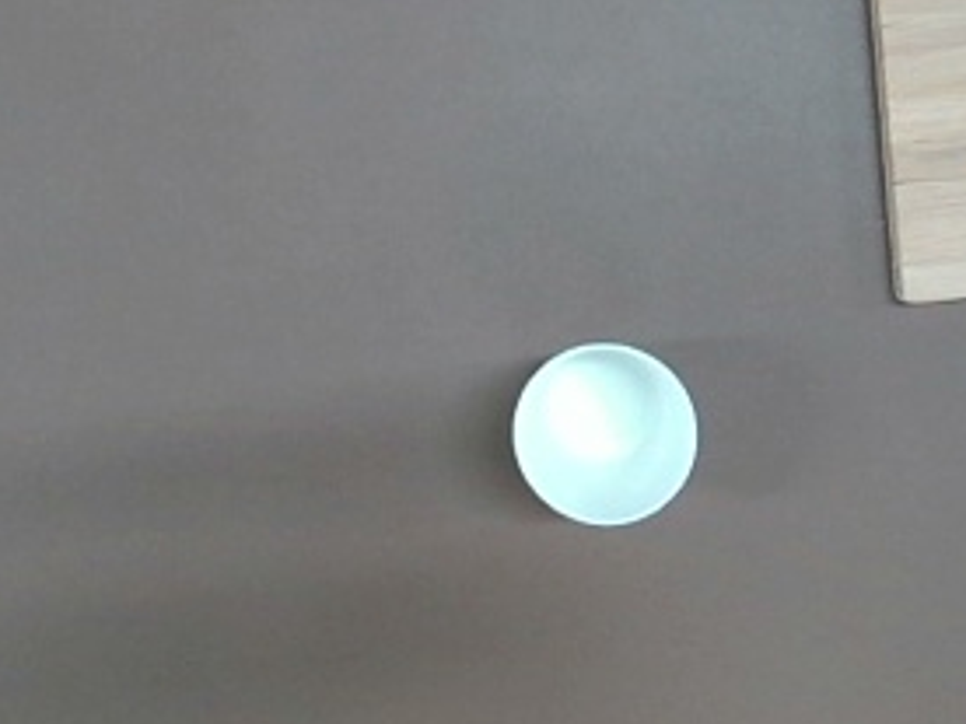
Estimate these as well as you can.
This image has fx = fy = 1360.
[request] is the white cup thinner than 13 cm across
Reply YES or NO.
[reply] YES
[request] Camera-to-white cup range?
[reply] 60.9 cm
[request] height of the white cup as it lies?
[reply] 6.6 cm
